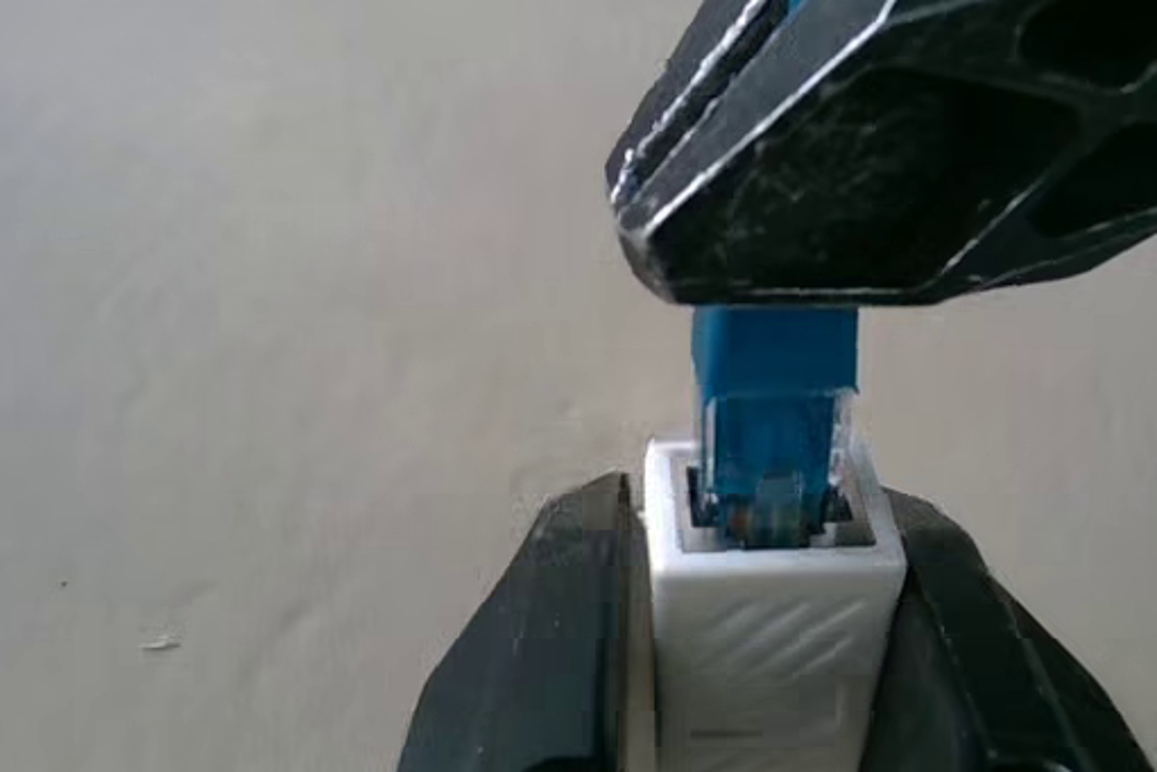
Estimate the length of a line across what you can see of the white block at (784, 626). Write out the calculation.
True size ≈ 1.9 cm
Endpoints: (652, 632), (888, 623)
Size in pixels = √((888 − 652)² + (632 − 623)²) = 236 px
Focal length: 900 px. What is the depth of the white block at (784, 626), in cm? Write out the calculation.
Distance from the camera = focal length × true size / size in pixels = 900 × 1.9 / 236 = 7.2 cm
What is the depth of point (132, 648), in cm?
9.3
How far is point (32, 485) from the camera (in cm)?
9.6
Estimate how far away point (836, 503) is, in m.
0.076
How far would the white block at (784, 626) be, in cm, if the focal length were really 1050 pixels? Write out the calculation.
Distance from the camera = focal length × true size / size in pixels = 1050 × 1.9 / 236 = 8.5 cm
